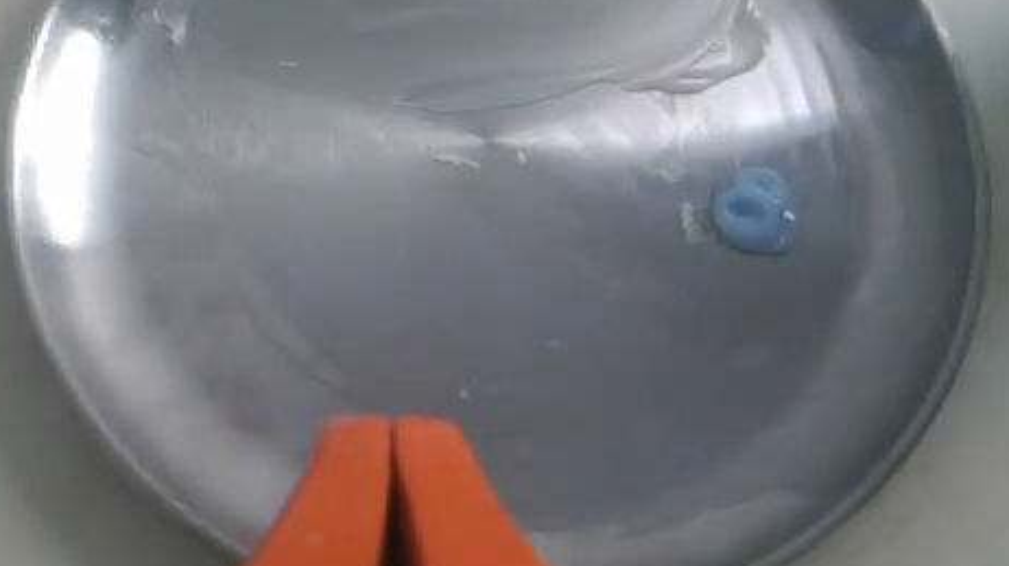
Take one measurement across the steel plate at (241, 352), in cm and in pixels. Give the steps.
Real size ≈ 25.8 cm
Edge pixels: (15, 88), (984, 274)
Apparent size = √((984 - 15)² + (274 - 88)²) = 987 px
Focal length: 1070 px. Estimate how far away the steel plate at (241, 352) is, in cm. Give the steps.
Distance = focal length × real size / apparent size = 1070 × 25.8 / 987 = 28.0 cm
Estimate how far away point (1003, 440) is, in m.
0.27
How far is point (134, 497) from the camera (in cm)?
26.4
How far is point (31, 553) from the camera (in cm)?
25.8
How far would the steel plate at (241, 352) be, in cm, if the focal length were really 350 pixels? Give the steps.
Distance = focal length × real size / apparent size = 350 × 25.8 / 987 = 9.1 cm
